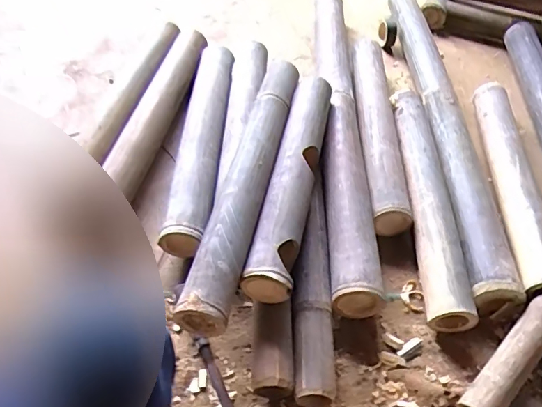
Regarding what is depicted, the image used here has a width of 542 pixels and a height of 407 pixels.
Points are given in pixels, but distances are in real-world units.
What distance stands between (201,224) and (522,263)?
1.754 ft

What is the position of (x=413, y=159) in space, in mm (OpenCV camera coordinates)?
(273, -85, 911)

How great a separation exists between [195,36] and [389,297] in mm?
767

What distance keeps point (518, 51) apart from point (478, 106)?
23.5cm

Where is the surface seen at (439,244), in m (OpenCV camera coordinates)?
(0.278, 0.069, 0.788)

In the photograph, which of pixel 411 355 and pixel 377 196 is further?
pixel 377 196

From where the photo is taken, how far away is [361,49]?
111.7 cm

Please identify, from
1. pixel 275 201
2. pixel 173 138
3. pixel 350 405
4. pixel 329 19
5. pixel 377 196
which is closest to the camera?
pixel 350 405

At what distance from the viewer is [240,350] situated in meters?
0.725

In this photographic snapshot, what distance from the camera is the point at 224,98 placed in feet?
3.445

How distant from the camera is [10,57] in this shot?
1151 millimetres

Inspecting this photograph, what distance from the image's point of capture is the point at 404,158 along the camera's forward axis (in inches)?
35.93

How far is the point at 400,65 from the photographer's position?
1226mm

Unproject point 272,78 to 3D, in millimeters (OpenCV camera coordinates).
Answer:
(3, -242, 922)

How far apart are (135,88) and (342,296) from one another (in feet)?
2.046

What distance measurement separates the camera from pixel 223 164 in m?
0.854

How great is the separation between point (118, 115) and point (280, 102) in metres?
0.356

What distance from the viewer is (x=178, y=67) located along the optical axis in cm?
105.5

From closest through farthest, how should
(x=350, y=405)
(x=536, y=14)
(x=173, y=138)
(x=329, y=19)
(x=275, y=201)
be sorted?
(x=350, y=405) → (x=275, y=201) → (x=173, y=138) → (x=329, y=19) → (x=536, y=14)

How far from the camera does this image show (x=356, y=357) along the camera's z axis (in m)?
0.725

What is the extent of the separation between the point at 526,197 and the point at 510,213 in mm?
44

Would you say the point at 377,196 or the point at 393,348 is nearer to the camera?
the point at 393,348

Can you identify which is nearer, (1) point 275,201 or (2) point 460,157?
(1) point 275,201
